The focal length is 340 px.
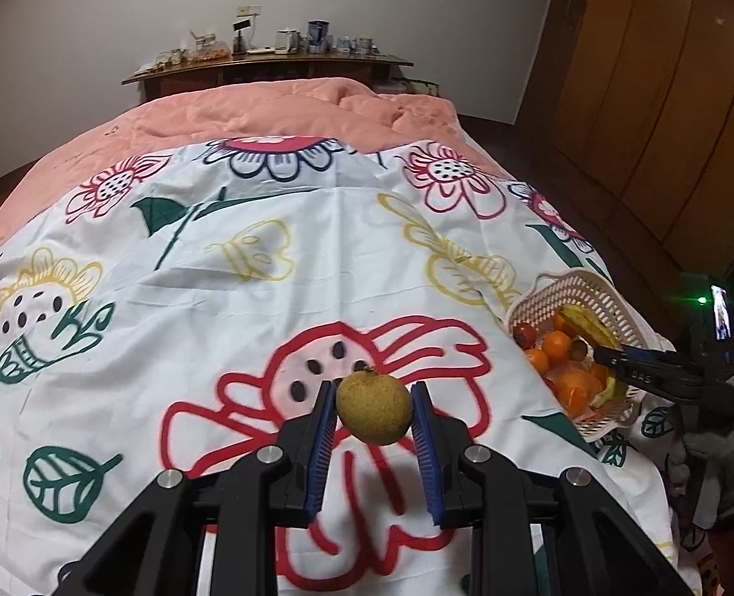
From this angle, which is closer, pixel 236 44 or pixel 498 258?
pixel 498 258

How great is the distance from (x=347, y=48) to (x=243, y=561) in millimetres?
2873

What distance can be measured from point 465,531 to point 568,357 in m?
0.258

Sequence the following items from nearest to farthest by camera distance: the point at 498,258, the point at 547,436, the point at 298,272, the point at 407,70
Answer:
1. the point at 547,436
2. the point at 298,272
3. the point at 498,258
4. the point at 407,70

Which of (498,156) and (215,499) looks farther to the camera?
(498,156)

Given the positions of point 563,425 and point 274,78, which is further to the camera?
point 274,78

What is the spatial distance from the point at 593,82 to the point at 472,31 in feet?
4.456

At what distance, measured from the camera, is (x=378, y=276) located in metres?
0.249

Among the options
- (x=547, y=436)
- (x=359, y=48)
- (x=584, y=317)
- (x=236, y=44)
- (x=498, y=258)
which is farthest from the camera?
(x=359, y=48)

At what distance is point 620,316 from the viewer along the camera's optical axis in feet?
0.985

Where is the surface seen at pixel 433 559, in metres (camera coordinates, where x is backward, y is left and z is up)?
(-0.122, -0.032, -0.125)

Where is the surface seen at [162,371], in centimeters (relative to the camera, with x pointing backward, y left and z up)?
(-17.5, 12.6, -4.4)

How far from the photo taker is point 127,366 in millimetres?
165

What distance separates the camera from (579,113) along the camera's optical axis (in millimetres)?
1564

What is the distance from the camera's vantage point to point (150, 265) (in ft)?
0.828

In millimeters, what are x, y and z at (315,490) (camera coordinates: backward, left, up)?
(-72, 13, -47)

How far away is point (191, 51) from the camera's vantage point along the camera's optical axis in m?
1.683

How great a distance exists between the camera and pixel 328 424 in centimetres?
9.9

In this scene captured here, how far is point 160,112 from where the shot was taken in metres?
0.786

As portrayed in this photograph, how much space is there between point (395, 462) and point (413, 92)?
276.8cm

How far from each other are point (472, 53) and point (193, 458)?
332.3 centimetres

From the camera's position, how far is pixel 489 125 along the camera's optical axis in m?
2.901

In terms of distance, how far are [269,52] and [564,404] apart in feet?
8.498
